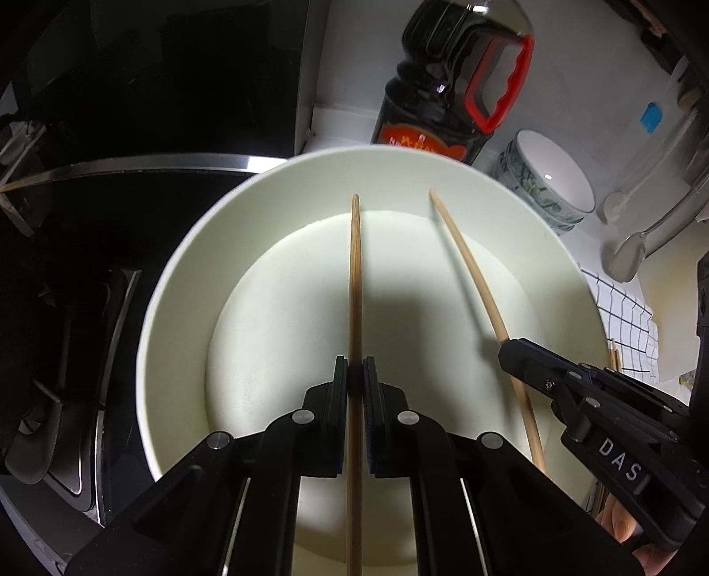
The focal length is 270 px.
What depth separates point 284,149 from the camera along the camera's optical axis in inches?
8.95

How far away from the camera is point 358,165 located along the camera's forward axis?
165mm

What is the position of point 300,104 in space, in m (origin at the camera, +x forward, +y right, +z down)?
(0.193, -0.048, -0.169)

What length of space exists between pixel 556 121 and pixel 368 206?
274mm

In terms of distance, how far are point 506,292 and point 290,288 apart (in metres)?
0.17

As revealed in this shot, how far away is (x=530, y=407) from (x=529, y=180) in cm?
20.0

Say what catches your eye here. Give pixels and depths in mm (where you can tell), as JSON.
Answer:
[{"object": "black stove", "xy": [88, 221]}, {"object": "large white plate", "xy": [186, 274], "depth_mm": 111}, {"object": "wooden chopstick", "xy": [355, 274], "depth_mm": 166}]

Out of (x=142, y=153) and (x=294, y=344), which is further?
(x=142, y=153)

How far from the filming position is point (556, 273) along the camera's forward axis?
0.18m

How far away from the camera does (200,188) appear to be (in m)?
0.22

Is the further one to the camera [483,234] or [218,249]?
[483,234]

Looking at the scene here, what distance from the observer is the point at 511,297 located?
20.3 centimetres

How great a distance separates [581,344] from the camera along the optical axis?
0.16 meters

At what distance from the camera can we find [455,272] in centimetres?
20.0

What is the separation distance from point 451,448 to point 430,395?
0.320 feet

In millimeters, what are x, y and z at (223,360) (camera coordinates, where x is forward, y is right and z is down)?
(143, -76, 37)

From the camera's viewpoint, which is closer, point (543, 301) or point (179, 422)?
point (179, 422)

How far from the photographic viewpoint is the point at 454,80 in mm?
138
